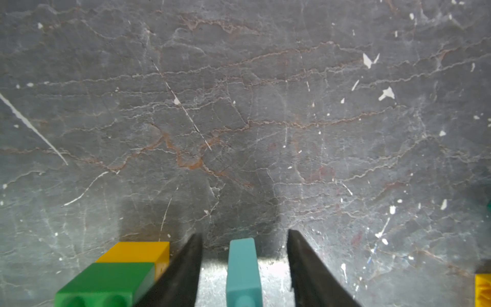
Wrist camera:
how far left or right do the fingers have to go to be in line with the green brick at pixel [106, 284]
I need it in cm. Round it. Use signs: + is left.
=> +6
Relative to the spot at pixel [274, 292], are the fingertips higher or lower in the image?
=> higher
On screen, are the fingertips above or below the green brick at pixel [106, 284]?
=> above
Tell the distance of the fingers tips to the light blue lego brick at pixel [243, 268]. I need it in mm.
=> 14
